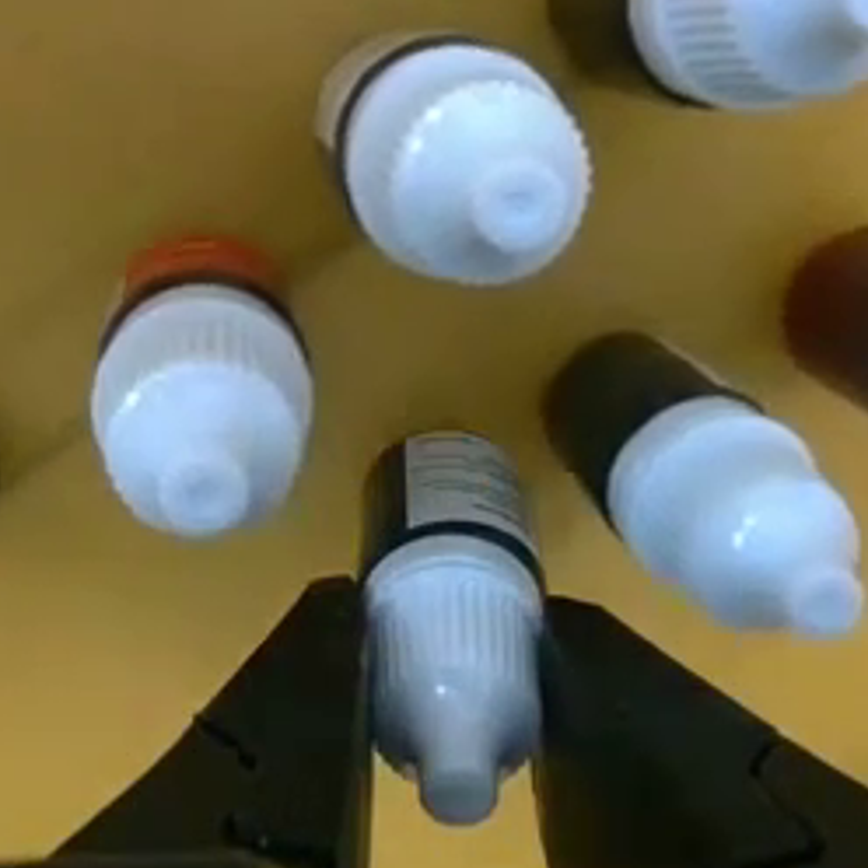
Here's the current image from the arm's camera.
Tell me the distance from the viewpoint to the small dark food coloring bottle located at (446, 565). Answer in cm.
10.2 cm
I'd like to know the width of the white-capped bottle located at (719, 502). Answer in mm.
17 mm
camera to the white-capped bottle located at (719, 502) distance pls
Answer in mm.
94 mm
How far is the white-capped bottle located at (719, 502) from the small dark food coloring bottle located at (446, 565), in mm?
24 mm
